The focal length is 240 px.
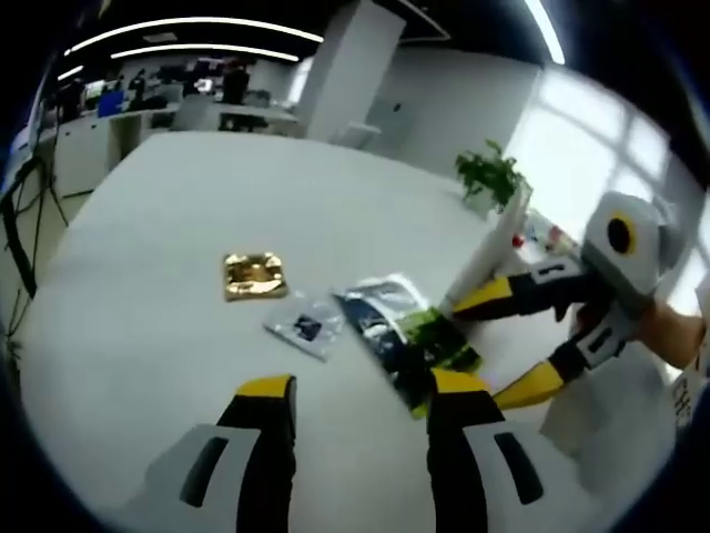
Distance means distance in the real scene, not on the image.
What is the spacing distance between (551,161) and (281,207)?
8.464 ft

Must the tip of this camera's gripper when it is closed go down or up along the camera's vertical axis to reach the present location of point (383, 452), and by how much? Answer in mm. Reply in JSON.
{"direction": "down", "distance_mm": 86}

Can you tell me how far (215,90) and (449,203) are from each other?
4520mm

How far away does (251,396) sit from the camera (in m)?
0.077

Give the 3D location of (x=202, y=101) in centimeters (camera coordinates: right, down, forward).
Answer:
(-128.3, -133.0, 122.9)

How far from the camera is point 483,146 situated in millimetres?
2146

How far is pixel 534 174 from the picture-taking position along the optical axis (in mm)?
1796

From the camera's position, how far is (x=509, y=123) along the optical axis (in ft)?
6.037

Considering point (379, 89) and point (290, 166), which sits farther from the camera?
point (379, 89)

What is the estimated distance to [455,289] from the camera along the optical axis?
256 millimetres

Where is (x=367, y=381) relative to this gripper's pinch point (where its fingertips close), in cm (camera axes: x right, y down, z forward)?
(0.8, 4.6, 5.7)

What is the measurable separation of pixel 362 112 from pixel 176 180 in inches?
116.04

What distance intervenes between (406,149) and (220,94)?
3.260 meters

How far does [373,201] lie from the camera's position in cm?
53.8

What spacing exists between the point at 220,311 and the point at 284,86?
16.922 ft

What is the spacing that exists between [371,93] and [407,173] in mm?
2233

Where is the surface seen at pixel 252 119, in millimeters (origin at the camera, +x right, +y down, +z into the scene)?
(-1475, -1990, 2510)

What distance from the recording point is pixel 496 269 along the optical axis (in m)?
0.226

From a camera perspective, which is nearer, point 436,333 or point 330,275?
point 436,333

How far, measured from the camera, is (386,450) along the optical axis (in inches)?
5.32

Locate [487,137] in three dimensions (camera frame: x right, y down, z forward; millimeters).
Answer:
(1416, -1440, 2078)

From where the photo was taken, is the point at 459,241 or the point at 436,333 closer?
the point at 436,333

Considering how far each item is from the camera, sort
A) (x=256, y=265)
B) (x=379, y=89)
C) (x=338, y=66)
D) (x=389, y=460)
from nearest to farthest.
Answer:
1. (x=389, y=460)
2. (x=256, y=265)
3. (x=338, y=66)
4. (x=379, y=89)

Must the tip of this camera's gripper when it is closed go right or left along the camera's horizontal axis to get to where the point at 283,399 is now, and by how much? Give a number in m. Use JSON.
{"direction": "left", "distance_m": 0.027}

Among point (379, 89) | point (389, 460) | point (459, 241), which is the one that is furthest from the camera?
point (379, 89)

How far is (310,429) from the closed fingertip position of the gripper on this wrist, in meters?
0.072

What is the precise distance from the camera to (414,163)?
113.54 inches
